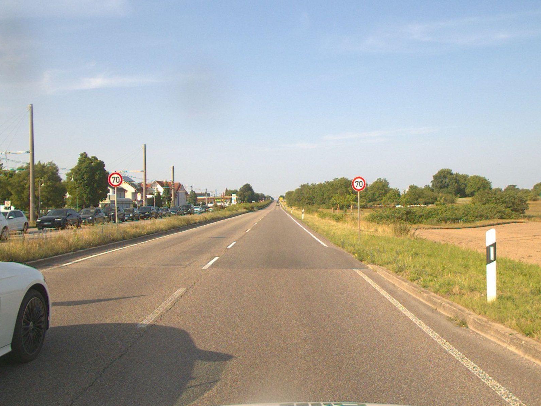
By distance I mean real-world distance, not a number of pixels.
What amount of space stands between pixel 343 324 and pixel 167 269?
22.8 ft

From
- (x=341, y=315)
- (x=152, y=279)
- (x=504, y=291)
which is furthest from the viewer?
(x=152, y=279)

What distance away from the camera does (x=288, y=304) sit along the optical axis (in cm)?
857

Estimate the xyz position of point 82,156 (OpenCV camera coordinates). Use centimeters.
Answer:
(-2107, -498, 6226)

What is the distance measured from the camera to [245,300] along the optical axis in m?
8.89

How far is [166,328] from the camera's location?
274 inches

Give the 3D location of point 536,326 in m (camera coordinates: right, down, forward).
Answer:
(2.90, 1.29, 5.85)

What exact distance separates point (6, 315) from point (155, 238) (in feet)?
67.6

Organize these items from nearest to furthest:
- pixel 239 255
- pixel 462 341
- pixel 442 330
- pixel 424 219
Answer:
1. pixel 462 341
2. pixel 442 330
3. pixel 239 255
4. pixel 424 219

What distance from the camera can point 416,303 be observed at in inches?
341

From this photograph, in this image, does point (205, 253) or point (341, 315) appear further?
point (205, 253)

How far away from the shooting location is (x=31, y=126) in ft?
186

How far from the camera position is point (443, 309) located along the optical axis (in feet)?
26.2

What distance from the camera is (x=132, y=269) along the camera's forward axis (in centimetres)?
1293

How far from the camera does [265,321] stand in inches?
290

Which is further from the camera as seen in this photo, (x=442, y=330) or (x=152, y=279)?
(x=152, y=279)

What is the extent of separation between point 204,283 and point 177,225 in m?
22.7

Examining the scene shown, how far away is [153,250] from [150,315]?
11.0m

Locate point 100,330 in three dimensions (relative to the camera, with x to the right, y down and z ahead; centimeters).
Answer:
(-209, 150, 686)

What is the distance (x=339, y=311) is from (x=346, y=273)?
4.49 m

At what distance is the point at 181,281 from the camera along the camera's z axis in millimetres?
11077

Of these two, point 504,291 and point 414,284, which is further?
point 414,284

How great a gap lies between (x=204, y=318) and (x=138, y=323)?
874 mm
